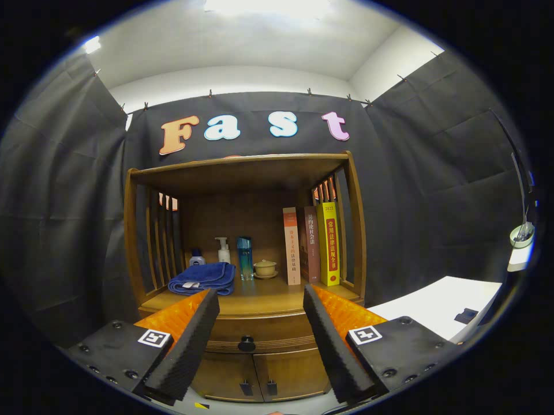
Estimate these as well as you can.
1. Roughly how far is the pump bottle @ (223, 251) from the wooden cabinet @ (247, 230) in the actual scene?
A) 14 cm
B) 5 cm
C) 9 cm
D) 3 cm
A
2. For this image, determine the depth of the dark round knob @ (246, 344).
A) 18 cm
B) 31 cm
B
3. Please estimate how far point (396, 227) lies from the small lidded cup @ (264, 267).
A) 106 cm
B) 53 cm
A
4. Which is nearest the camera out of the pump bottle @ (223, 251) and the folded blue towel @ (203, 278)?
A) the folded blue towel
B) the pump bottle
A
